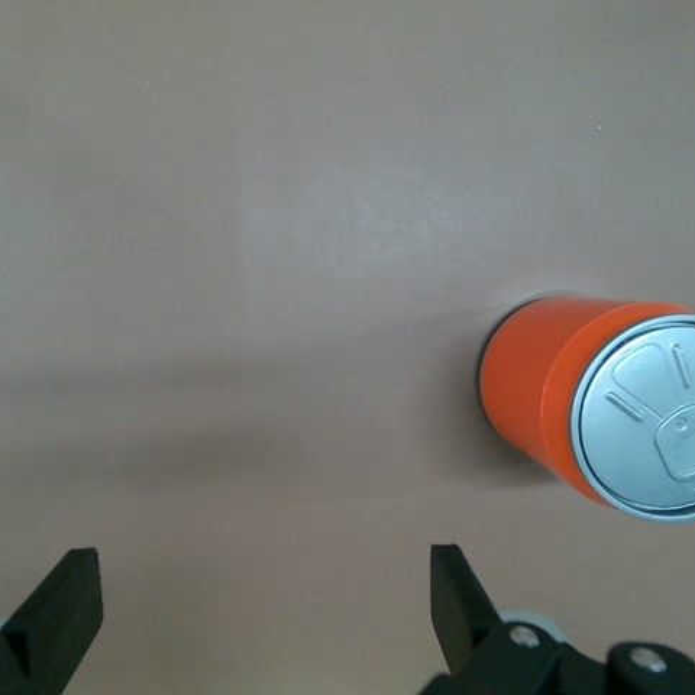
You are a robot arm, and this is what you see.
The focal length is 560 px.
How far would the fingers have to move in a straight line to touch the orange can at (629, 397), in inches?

Distance from the claw tips to the orange can at (629, 397) is estimated at 14.8 inches.

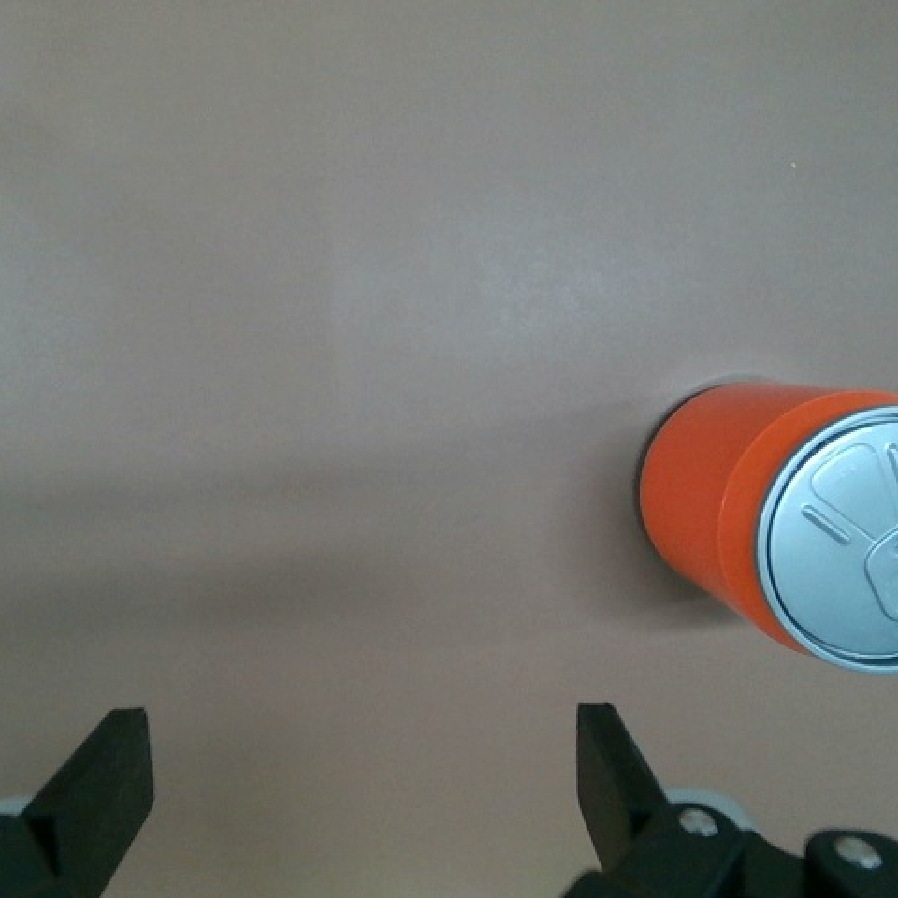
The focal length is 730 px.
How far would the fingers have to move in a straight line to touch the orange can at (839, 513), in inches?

Distance from the claw tips to the orange can at (839, 513) is estimated at 14.9 inches.

